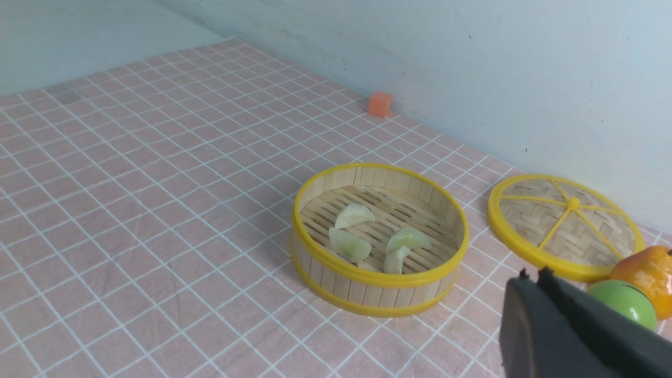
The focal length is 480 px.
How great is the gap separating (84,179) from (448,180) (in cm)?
54.8

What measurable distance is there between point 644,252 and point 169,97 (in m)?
0.794

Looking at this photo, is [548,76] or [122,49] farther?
[122,49]

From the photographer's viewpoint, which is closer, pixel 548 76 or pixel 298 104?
pixel 548 76

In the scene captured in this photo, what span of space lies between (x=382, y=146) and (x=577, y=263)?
364 mm

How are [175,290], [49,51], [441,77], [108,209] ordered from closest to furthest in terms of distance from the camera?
[175,290]
[108,209]
[441,77]
[49,51]

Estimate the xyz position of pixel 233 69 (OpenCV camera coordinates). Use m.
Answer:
(-0.238, -0.272, 1.012)

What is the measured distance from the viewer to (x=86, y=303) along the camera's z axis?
0.520 metres

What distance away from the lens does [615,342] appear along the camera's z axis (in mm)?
85

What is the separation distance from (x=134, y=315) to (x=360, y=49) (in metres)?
0.642

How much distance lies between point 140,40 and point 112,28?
0.301 ft

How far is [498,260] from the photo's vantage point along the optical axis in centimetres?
64.3

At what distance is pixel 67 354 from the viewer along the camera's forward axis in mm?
472

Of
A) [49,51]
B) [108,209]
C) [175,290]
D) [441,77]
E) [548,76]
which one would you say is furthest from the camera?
[49,51]

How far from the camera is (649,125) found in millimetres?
679

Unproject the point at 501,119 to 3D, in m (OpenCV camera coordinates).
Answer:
(0.264, -0.133, 0.813)

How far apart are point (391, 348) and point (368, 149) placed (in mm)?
395

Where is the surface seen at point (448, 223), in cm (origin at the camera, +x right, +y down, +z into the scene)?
(13.4, 3.3, 62.1)

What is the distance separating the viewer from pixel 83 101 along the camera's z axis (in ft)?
2.775

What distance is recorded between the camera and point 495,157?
84.8cm

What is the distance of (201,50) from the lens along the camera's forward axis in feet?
3.521

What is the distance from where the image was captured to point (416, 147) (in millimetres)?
843

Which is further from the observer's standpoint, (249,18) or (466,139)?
(249,18)
